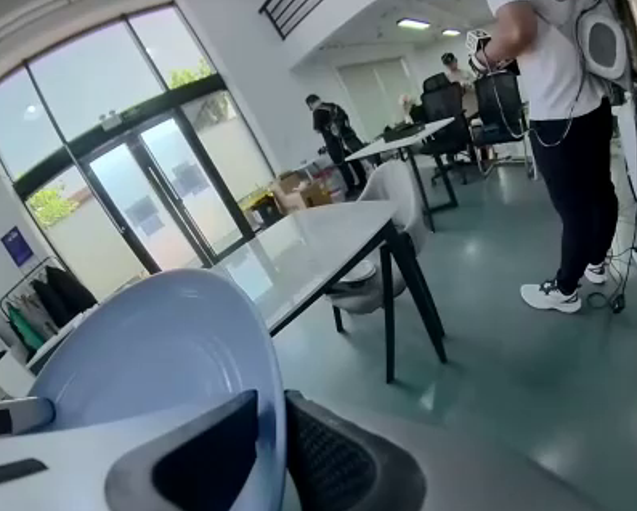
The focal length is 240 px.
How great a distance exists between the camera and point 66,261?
218.0 centimetres

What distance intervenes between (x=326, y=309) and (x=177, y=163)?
3063 millimetres

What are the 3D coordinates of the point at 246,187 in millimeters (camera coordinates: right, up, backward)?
(-1140, 1120, -3751)

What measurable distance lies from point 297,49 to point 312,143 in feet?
5.386

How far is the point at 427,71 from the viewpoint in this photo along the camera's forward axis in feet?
18.461

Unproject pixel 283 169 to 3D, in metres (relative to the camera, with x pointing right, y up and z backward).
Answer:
(-0.542, 1.395, -3.813)

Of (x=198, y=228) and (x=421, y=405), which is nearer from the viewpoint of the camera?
(x=421, y=405)

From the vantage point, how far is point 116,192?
2556mm

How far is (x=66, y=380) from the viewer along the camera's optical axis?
0.107 metres

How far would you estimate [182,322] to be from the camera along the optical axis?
13.6cm

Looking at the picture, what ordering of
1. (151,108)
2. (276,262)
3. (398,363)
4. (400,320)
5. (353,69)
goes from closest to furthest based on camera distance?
(276,262) → (398,363) → (400,320) → (151,108) → (353,69)

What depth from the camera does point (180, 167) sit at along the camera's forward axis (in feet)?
10.120

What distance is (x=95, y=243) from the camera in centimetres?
243.0

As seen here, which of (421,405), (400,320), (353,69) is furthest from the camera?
(353,69)

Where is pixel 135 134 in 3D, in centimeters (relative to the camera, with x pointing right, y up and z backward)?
(-246.3, 176.9, -263.0)

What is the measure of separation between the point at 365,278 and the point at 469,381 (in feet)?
1.951

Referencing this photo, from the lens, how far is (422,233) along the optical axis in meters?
0.850

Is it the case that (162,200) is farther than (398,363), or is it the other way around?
(162,200)

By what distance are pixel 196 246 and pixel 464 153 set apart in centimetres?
406.6

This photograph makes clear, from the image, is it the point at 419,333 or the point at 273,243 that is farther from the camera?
the point at 419,333

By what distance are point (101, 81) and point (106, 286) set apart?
2.979 meters

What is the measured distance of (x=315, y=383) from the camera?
110.9cm

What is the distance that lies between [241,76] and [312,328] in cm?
392.0
